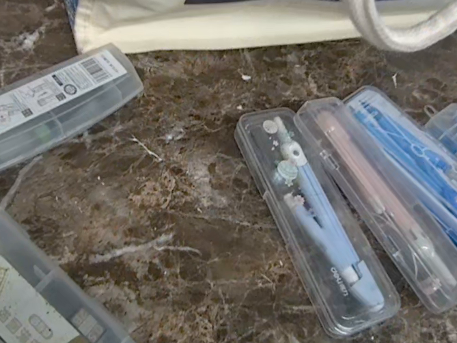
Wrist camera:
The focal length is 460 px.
What is the length of the case at column 335, row 258 at its widest or tallest, whichever is longer?
a: 0.137 meters
b: 0.077 meters
a: 0.137 meters
